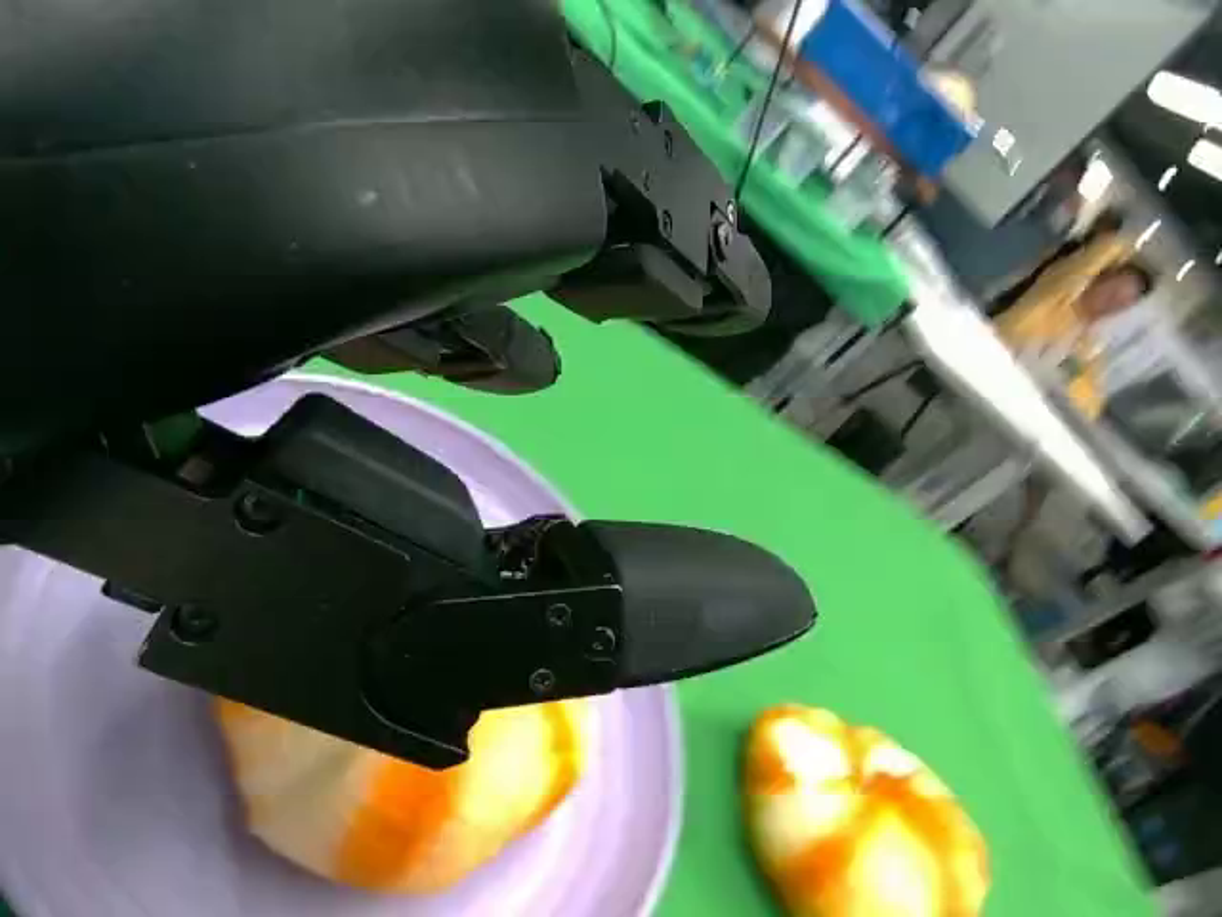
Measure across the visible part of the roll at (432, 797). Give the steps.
Physical size ~ 7.6 cm
Opposite edges: (241, 797), (564, 797)
Size in pixels = 564 - 241 = 323 px
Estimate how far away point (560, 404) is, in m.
0.393
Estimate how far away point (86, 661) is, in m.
0.173
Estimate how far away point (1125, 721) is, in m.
2.197
